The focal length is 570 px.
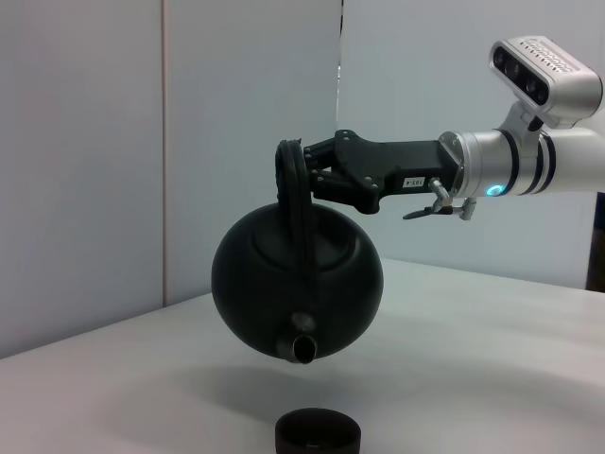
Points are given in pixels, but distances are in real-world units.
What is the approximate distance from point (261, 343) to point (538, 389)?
0.252 metres

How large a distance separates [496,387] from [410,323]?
0.531ft

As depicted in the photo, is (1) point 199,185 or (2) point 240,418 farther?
(1) point 199,185

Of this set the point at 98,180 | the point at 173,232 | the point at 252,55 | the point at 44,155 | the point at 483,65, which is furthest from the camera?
the point at 483,65

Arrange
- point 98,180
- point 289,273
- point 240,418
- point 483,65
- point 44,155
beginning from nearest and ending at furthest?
point 289,273, point 240,418, point 44,155, point 98,180, point 483,65

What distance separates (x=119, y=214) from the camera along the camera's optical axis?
0.595m

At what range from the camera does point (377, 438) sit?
39.3 centimetres

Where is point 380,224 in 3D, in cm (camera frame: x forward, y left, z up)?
(96.8, -14.2, 0.8)

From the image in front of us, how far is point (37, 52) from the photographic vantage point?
49.5 cm

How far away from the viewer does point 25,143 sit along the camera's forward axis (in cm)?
49.9

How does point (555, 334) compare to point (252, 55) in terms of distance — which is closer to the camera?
point (555, 334)

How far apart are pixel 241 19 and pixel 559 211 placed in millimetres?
512

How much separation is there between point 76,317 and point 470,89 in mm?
626

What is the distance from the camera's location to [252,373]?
0.492 m

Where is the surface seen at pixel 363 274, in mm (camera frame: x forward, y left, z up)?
(379, -44, -30)

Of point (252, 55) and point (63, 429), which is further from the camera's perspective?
point (252, 55)

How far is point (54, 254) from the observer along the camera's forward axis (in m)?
0.540

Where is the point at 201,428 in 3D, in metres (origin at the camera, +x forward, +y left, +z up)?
(0.397, 0.065, -0.137)

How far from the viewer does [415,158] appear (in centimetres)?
43.7

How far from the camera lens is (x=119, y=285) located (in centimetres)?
61.0

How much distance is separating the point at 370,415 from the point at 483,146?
0.716 ft

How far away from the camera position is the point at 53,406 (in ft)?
1.396

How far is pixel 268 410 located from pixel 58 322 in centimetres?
24.7
